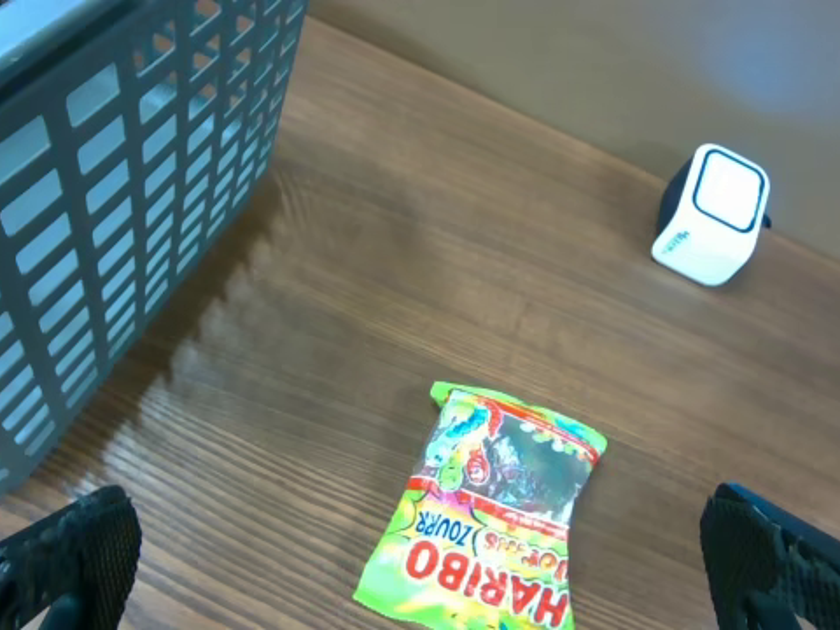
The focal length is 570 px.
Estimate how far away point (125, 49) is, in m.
0.20
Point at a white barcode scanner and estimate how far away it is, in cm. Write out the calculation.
Position in the image: (714, 198)
Endpoints: (684, 273), (743, 155)
Apparent span = √((743 − 684)² + (273 − 155)²) = 132 px
Real span ≈ 14.1 cm
Depth = focal length × real span / apparent span = 570 × 14.1 / 132 = 60.9 cm
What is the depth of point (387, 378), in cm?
43.9
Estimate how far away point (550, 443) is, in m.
0.40
